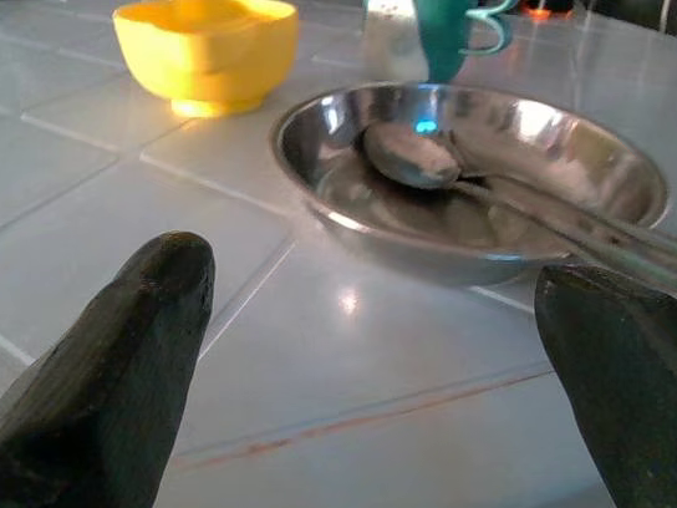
The range from the camera to the mug near (432, 3) is 31cm.
The range from the camera to the plate near (563, 159) is 25cm.
The range from the camera to point (230, 448) is 13cm.
The range from the camera to the bowl near (207, 50) is 25cm.
The range from the camera to point (639, 178) is 21cm.
